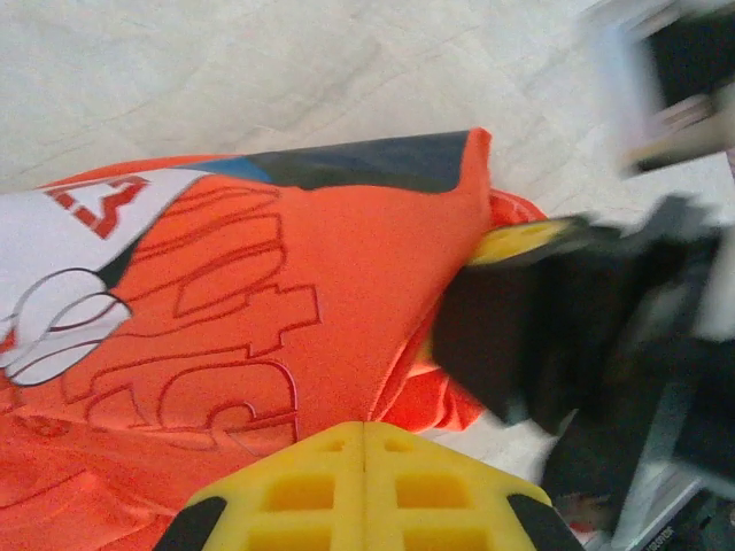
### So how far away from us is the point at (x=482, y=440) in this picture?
The point at (x=482, y=440) sits about 311 mm away.

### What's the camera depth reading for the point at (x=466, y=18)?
Somewhere near 314 mm.

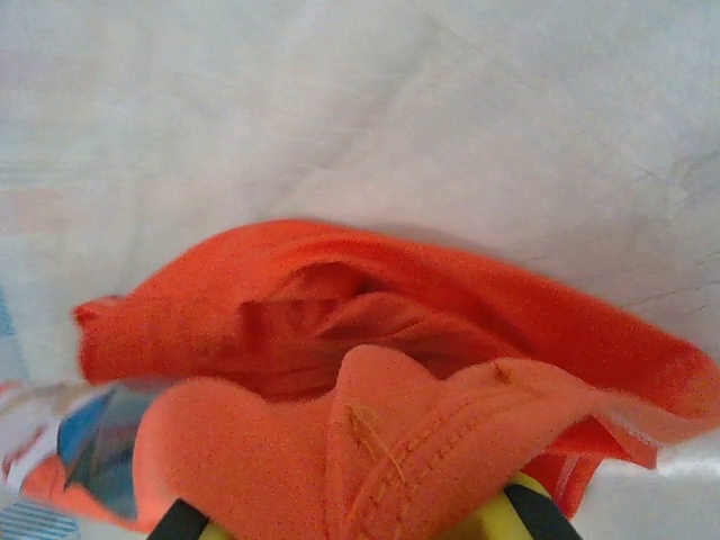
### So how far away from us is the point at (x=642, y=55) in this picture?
The point at (x=642, y=55) sits about 149 mm away.

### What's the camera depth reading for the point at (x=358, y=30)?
Somewhere near 215 mm.

